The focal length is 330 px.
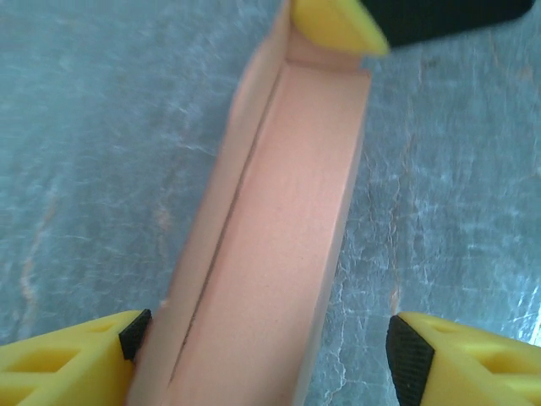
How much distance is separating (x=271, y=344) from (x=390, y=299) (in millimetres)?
126

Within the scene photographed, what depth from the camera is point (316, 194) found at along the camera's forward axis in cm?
12.1

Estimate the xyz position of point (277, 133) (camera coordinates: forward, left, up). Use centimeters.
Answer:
(12.6, -0.4, 2.7)

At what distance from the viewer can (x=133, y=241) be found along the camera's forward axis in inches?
9.61

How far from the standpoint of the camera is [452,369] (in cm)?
6.3

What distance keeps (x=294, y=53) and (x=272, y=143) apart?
0.04m

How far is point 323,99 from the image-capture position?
5.09 inches

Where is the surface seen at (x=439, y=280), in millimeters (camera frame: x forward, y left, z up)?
(201, -106, -47)

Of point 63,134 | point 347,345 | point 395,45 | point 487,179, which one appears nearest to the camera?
point 395,45

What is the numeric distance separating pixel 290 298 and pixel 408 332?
39 millimetres

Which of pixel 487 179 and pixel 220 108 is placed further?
pixel 220 108

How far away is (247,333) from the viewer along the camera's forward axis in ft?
0.34

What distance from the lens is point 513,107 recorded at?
23.2cm

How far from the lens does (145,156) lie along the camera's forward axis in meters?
0.27

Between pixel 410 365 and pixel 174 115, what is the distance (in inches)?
10.07

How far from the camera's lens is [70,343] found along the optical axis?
7.1 cm

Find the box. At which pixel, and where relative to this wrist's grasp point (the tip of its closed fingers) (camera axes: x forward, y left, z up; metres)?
[279, 229], offset (0.023, -0.003, 0.026)

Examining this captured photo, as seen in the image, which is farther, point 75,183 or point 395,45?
point 75,183
